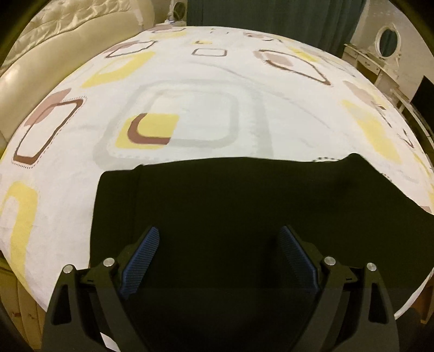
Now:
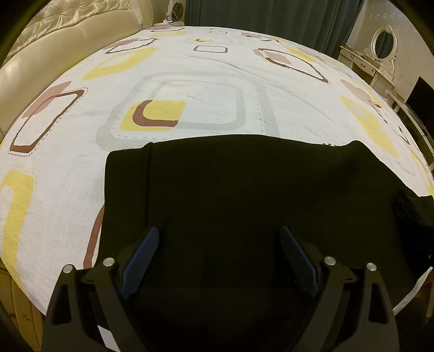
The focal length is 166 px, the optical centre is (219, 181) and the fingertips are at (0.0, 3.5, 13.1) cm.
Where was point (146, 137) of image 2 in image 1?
[139, 156]
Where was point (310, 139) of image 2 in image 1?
[305, 152]
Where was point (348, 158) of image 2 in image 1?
[342, 175]
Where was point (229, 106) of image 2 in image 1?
[223, 119]
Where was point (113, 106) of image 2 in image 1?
[110, 120]
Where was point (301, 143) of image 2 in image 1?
[292, 162]
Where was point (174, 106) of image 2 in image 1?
[168, 120]
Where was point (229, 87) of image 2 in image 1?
[225, 97]
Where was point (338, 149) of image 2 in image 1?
[334, 165]
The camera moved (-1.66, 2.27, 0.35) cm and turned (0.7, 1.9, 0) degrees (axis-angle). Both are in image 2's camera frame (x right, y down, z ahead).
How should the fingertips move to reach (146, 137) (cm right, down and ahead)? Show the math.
Same point in image 1: (139, 156)
Lens distortion: small
With the camera's turn undone = (139, 156) rotated by (-0.7, -1.9, 0) degrees = (132, 158)
Disparity in y = 158 - 137 = 21 px
Pixels from centre = 158 - 181 = -23 px
Depth = (focal length * move down - pixels from centre * move ahead) / disparity = (166 * 2.27 - (-23) * 0.35) / 21 = (376.82 - (-8.05)) / 21 = 384.87 / 21 = 18.3 cm
Right of the camera: about -8.8 cm
Down from the camera: about -5.3 cm
From the fingertips = (right, down, depth) - fingertips = (-8.8, -5.3, 18.3) - (0.0, 3.5, 13.1) = (-8.8, -8.8, 5.2) cm
Between the fingers? no
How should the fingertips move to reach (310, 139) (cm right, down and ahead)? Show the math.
Same point in image 1: (305, 152)
Lens distortion: too large to triangulate
Depth: about 19.8 cm
Right of the camera: about 12.5 cm
Down from the camera: about -5.8 cm
From the fingertips = (right, down, depth) - fingertips = (12.5, -5.8, 19.8) - (0.0, 3.5, 13.1) = (12.5, -9.3, 6.7) cm
Between the fingers? no
